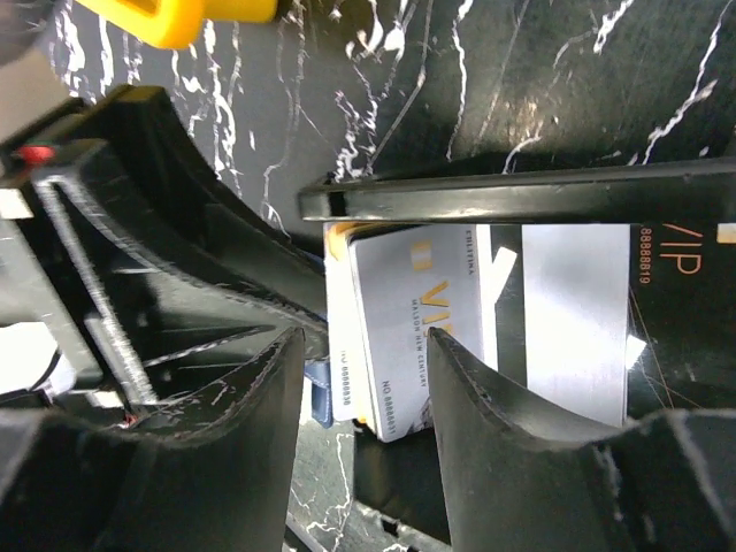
**Question:** Relative to the camera, is the surface at (x=395, y=323) farther off than the surface at (x=436, y=392)? Answer yes or no.
**Answer:** Yes.

**Question:** Give me the depth of the surface at (x=150, y=353).
**Answer:** Roughly 16.4 centimeters.

**Question:** Say how far the surface at (x=588, y=386) is from the surface at (x=395, y=323).
**Answer:** Roughly 8.0 centimeters.

**Question:** How far off is the surface at (x=436, y=392) from the surface at (x=557, y=150)?
**Answer:** Roughly 9.5 centimeters.

**Question:** Report the depth value at the surface at (x=588, y=386).
**Answer:** Roughly 17.6 centimeters.

